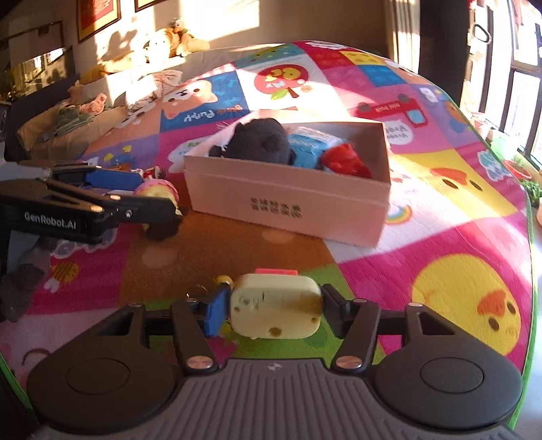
point 254,347 camera range ... 0.157 metres
point 144,127 z distance from camera ... 0.459 metres
point 305,105 z distance from camera ... 0.487 metres
depth of point 323,19 ... 1.028 metres
greater camera distance (point 314,24, point 215,80) ... point 314,24
camera-to-point 263,324 distance ... 0.124 metres
point-to-point distance point 314,24–point 323,19 ... 0.059 metres
